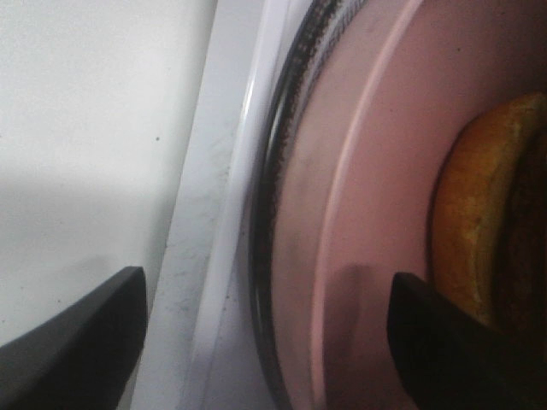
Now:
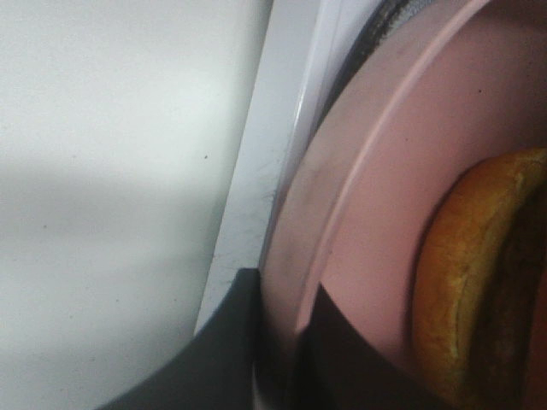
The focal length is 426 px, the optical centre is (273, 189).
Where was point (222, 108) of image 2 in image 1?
[174, 86]
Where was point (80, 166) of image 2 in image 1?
[10, 146]
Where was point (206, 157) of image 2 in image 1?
[158, 139]
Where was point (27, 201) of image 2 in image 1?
out of view
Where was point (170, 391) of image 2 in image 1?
on the gripper
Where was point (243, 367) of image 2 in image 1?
on the gripper
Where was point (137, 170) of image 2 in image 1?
[77, 152]
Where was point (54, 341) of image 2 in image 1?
out of view
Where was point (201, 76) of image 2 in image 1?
[149, 50]
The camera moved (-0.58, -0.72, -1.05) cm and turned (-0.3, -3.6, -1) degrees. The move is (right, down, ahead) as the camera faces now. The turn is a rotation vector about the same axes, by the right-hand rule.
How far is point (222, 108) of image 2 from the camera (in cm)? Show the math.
Same point in image 1: (174, 86)
Lens distortion: small
With the camera's turn undone = (174, 86) rotated by (0.3, 3.6, 1) degrees = (204, 83)
Disparity in y = 83 - 108 = -25 px
Pixels from centre = 83 - 189 = -106 px
Depth = (focal length * move down - pixels from centre * move ahead) / disparity = (426 * (-0.72) - (-106) * (-1.05)) / (-25) = (-306.72 - 111.3) / (-25) = -418.02 / (-25) = 16.7 cm
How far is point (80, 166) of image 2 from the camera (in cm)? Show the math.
Same point in image 1: (10, 146)
Lens distortion: small
With the camera's turn undone = (10, 146) rotated by (0.3, 3.6, 1) degrees = (46, 141)
Disparity in x = 46 - 80 = -34 px
Pixels from centre = 46 - 273 = -227 px
Depth = (focal length * move right - pixels from centre * move ahead) / disparity = (426 * (-0.58) - (-227) * (-1.05)) / (-34) = (-247.08 - 238.35) / (-34) = -485.43 / (-34) = 14.3 cm
